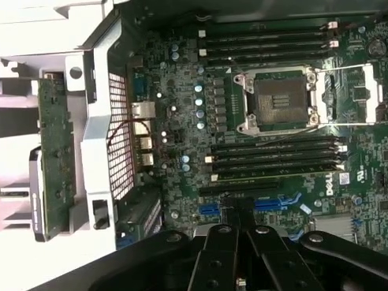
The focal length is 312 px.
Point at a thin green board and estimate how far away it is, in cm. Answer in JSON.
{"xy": [55, 151], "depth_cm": 30.6}
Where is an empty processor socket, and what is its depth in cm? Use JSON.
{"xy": [275, 99], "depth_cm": 34.9}
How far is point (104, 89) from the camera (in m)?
0.215
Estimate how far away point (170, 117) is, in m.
0.349
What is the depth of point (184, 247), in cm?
9.7
